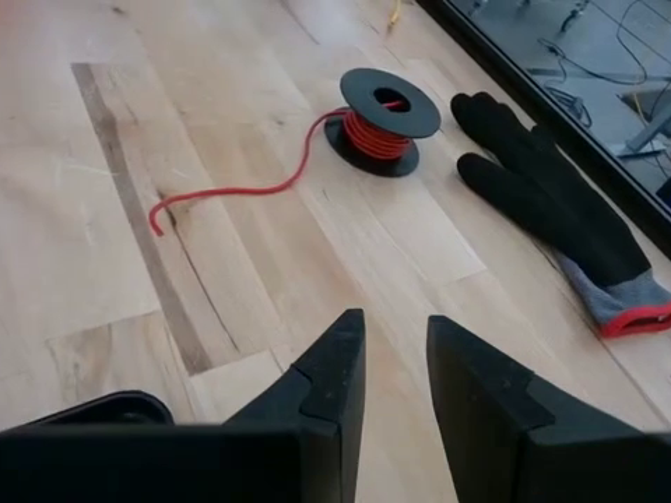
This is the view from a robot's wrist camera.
Looking from the camera, where would a wedge on the glove stop it from drifting sideways into the black spool, right or left?
Left
Which half, bottom or top, does the glove occupy after the frame is given a three-quarter turn anticlockwise?
Bottom
If objects were handed over in order from the top of the image to the bottom, which of the glove or the black spool would be handed over first?
The black spool
